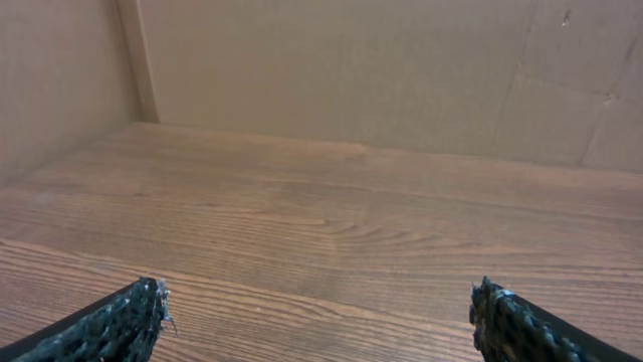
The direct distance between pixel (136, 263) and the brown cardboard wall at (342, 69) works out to 42.9cm.
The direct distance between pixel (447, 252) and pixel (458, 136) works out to 29.2cm.
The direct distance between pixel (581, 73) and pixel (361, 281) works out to 48.1cm.
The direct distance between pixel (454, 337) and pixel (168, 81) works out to 65.7cm.
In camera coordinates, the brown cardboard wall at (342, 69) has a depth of 56.9cm.
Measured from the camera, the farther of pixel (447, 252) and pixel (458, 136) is pixel (458, 136).
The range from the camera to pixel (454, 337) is 27.4cm.
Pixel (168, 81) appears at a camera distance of 65.2cm.
